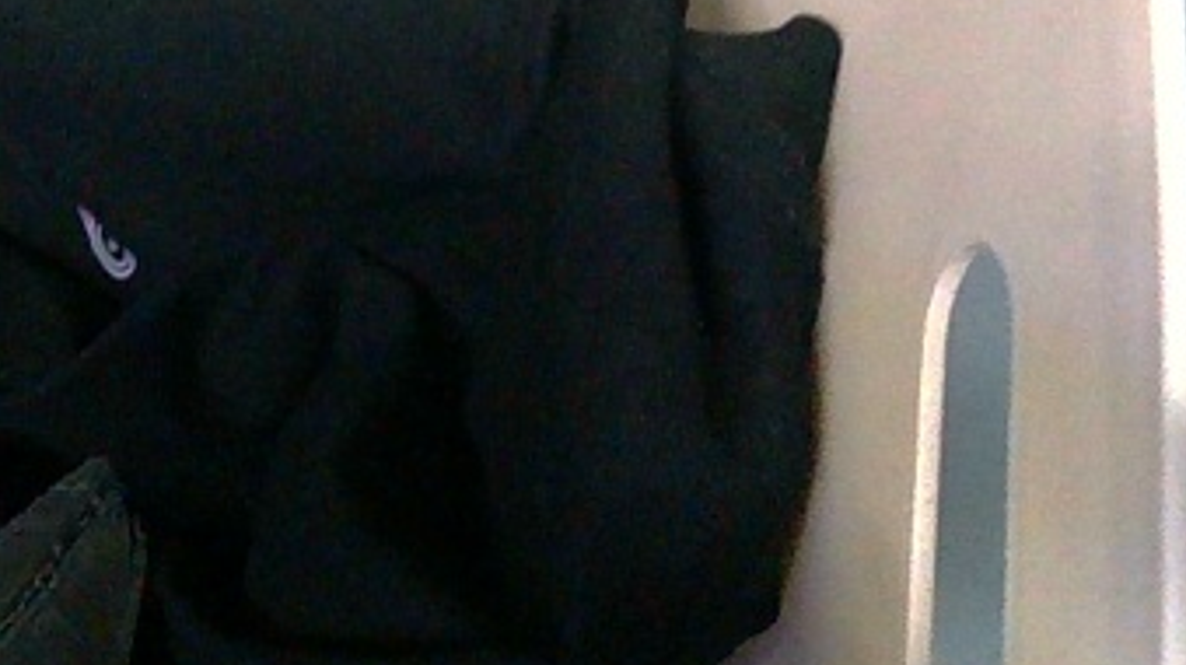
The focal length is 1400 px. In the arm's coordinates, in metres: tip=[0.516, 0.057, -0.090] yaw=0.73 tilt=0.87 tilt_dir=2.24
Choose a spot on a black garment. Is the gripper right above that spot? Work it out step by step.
Black garment: at (309, 327)
Going straight down, the gripper lands at: (543, 576)
Gap right in the picture: about -0.043 m
Gap up in the picture: about 0.049 m
Picture right, in the arm's axes = (cos(yaw), sin(yaw)) = (cos(0.73), sin(0.73)) = (0.745, 0.667)
Picture up, in the arm's axes = (-sin(yaw), cos(yaw)) = (-0.667, 0.745)
Move = gap right * picture right + gap up * picture up = -0.043 * (0.745, 0.667) + 0.049 * (-0.667, 0.745) = (-0.065, 0.008) m
New position = tip + move = (0.516, 0.057) + (-0.065, 0.008) = (0.451, 0.065) m
Distance to move = sqrt((-0.065)^2 + 0.008^2) = 0.065 m
Lined up (within 0.02 m)? 0.065 >= 0.02, so no
